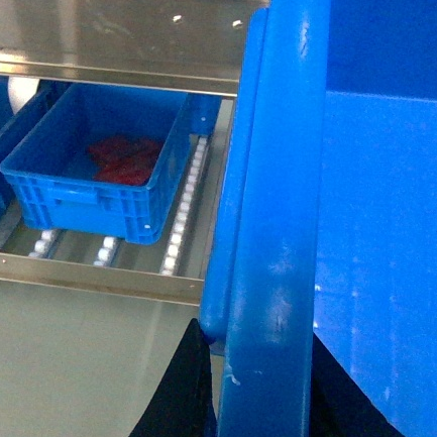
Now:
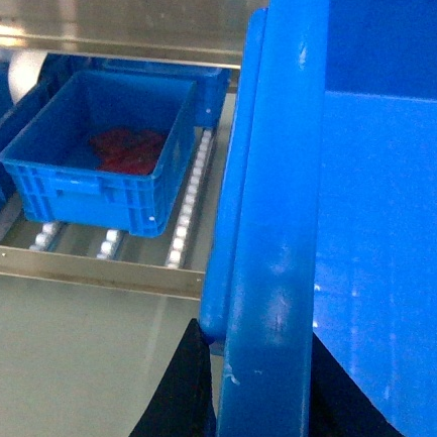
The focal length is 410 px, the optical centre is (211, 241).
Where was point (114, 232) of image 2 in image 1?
[111, 239]
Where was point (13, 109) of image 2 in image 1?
[13, 119]
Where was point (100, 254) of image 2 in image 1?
[97, 261]
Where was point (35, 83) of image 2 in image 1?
[34, 93]
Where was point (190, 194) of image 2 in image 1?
[185, 201]
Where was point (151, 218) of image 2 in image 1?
[147, 226]
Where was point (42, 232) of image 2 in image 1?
[41, 239]
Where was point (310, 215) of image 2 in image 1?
moved
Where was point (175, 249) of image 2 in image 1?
[169, 256]
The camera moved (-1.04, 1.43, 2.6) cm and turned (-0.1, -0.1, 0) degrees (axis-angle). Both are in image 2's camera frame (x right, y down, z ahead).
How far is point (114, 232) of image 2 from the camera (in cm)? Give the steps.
Match in image 1: (111, 239)
Lens distortion: small
With the camera's turn undone = (111, 239) rotated by (0.1, 0.1, 0) degrees = (112, 238)
Disparity in y = 238 - 232 = 6 px, too small to triangulate
Depth ≈ 86.6 cm
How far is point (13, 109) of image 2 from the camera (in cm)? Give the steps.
Match in image 1: (13, 119)
Lens distortion: small
With the camera's turn undone = (13, 119) rotated by (0.1, 0.1, 0) degrees = (14, 118)
Disparity in y = 118 - 109 = 9 px, too small to triangulate
Depth ≈ 87.3 cm
